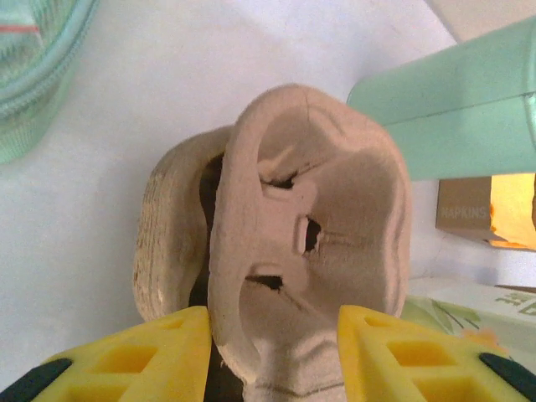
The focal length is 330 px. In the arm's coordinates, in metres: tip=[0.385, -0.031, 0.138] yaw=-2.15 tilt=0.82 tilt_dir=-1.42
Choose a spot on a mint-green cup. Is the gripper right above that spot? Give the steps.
Mint-green cup: at (456, 108)
Spot straight below the gripper: (200, 295)
Error right in the image ≈ 0.172 m
Error up in the image ≈ 0.102 m
Image right, in the arm's axes = (cos(yaw), sin(yaw)) = (cos(-2.15), sin(-2.15)) = (-0.547, -0.837)
Image up, in the arm's axes = (-sin(yaw), cos(yaw)) = (0.837, -0.547)
Move = error right × image right + error up × image up = 0.172 × (-0.547, -0.837) + 0.102 × (0.837, -0.547) = (-0.009, -0.200) m
New position = tip + move = (0.385, -0.031) + (-0.009, -0.200) = (0.376, -0.231) m
Distance to move = √((-0.009)² + (-0.200)²) = 0.200 m
Lined up (within 0.02 m)? 0.200 ≥ 0.02, so no
